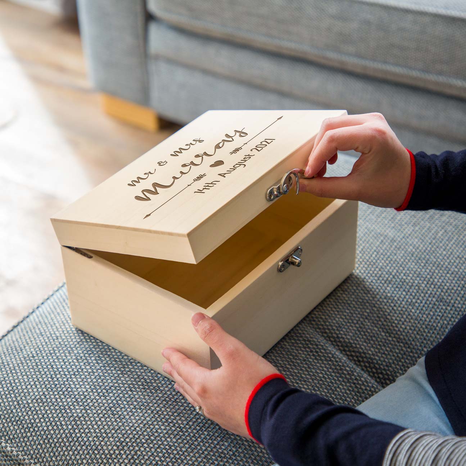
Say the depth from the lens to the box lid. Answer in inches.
approximately 35.0in
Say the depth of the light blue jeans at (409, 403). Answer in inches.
approximately 34.0in
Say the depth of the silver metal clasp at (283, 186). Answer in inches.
approximately 35.8in
